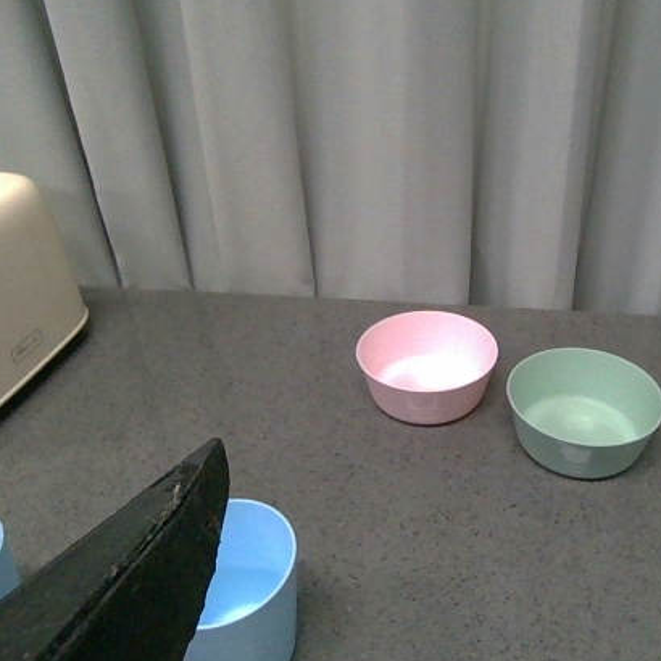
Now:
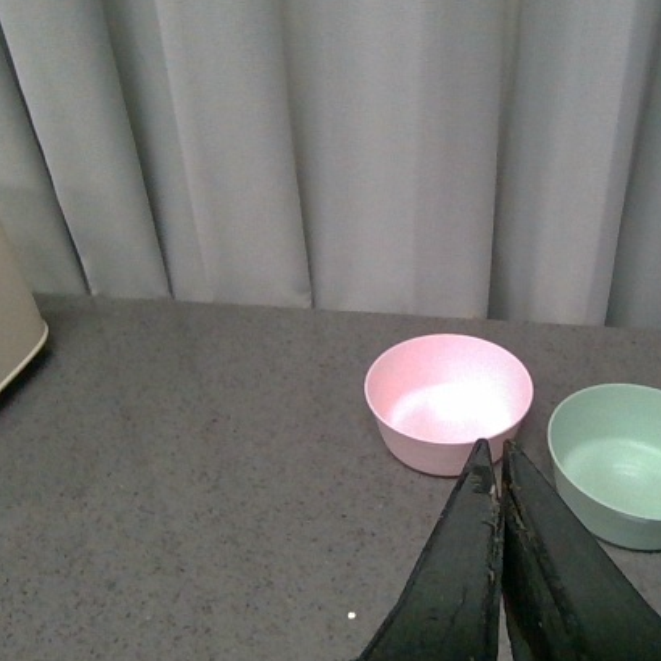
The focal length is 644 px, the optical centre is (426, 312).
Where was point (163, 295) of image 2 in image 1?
[185, 287]
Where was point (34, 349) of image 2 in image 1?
[78, 325]
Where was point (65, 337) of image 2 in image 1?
[101, 320]
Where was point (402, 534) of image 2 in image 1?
[385, 467]
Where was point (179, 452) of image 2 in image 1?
[200, 407]
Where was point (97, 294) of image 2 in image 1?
[128, 286]
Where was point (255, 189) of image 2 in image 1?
[266, 191]
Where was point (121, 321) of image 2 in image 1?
[149, 307]
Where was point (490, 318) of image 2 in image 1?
[471, 304]
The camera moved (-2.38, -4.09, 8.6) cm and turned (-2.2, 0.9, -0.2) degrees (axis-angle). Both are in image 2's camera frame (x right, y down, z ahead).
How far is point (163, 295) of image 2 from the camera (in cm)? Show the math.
In image 1: (185, 287)
Lens distortion: small
Corrected for the turn = (185, 287) rotated by (2.2, -0.9, 0.2) degrees = (173, 261)
Parallax in y = 261 - 295 = -34 px
Pixels from centre = 261 - 312 = -51 px
Depth = (focal length × move down - pixels from centre × move ahead) / parallax = (644 × (-4.09) - (-51) × 8.6) / (-34) = (-2633.96 - (-438.6)) / (-34) = -2195.36 / (-34) = 64.6 cm
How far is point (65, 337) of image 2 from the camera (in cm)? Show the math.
In image 1: (101, 320)
Lens distortion: small
Corrected for the turn = (101, 320) rotated by (2.2, -0.9, 0.2) degrees = (88, 294)
Parallax in y = 294 - 337 = -43 px
Pixels from centre = 294 - 312 = -18 px
Depth = (focal length × move down - pixels from centre × move ahead) / parallax = (644 × (-4.09) - (-18) × 8.6) / (-43) = (-2633.96 - (-154.8)) / (-43) = -2479.16 / (-43) = 57.7 cm
